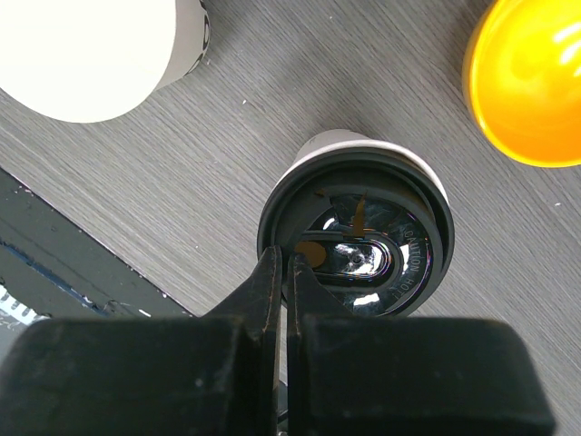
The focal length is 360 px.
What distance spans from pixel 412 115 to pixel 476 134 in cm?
4.9

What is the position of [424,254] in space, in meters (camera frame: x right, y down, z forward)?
(0.054, 0.015, 0.144)

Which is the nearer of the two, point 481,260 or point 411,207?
point 411,207

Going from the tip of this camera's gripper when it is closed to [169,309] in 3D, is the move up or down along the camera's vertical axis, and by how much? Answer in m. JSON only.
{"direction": "down", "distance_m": 0.066}

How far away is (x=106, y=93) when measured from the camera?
14.5 cm

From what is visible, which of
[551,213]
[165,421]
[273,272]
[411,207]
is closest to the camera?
[165,421]

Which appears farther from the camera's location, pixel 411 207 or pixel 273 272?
pixel 411 207

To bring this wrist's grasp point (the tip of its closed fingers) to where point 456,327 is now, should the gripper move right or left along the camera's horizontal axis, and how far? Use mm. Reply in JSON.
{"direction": "right", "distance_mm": 19}

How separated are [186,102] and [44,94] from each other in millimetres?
113

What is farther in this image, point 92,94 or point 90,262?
point 90,262

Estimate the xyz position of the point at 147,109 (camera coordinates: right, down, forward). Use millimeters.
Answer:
(-104, -78, 254)

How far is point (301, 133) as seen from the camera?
0.257m

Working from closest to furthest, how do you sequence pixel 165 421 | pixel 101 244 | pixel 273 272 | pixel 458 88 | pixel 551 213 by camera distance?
pixel 165 421 < pixel 273 272 < pixel 458 88 < pixel 551 213 < pixel 101 244

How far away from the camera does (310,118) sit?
25.3cm

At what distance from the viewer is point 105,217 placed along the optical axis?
11.43 inches

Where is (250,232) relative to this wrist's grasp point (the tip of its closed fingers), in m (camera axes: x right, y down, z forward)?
(-0.031, -0.006, 0.142)

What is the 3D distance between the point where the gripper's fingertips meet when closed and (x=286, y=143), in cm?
13.3

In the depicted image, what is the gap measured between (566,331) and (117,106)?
396 millimetres

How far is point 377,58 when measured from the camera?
0.235 meters

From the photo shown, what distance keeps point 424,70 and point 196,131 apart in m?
0.164

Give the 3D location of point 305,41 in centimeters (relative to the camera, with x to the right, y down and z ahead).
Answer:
(0.9, -11.6, 23.3)

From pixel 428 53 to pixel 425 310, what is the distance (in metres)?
0.210

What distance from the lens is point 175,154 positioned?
267mm

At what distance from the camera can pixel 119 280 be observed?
0.314m

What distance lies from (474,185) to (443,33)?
0.364 ft

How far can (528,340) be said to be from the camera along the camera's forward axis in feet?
1.068

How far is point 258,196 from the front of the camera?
0.278 metres
